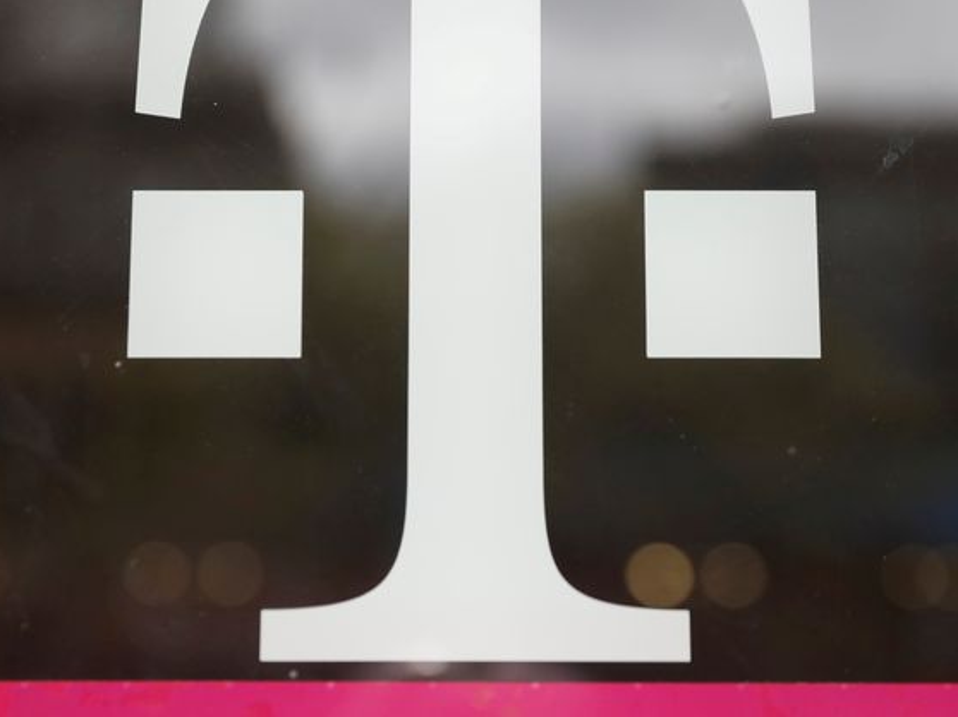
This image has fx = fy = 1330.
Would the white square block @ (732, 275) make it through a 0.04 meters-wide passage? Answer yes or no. No
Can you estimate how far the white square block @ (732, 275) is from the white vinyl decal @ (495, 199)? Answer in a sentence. I'd say 0.09 meters.
